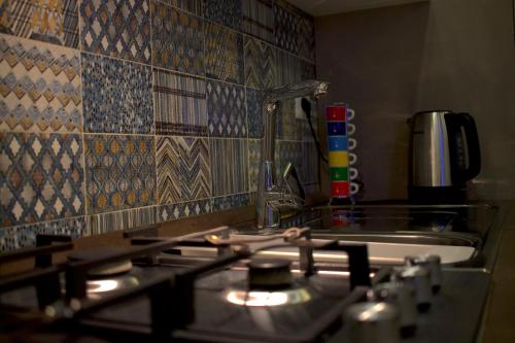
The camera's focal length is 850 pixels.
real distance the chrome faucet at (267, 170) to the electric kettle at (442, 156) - 2.0 feet
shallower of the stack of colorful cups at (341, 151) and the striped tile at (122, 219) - the striped tile
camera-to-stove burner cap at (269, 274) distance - 3.9 feet
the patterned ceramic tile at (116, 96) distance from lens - 5.2 feet
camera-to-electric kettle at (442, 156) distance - 7.3 feet
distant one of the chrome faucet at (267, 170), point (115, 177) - the chrome faucet at (267, 170)
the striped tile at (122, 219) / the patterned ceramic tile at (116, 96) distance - 0.8 feet
